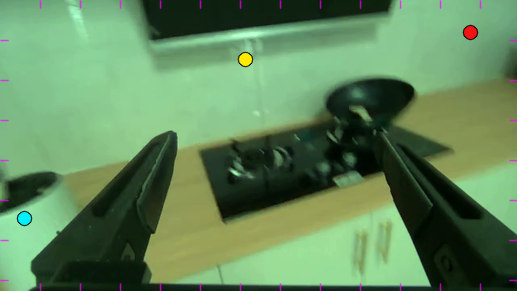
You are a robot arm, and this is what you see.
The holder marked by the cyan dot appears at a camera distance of 446 mm.
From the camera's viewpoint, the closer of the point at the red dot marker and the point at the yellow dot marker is the point at the yellow dot marker.
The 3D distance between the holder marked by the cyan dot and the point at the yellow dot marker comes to 718 mm.
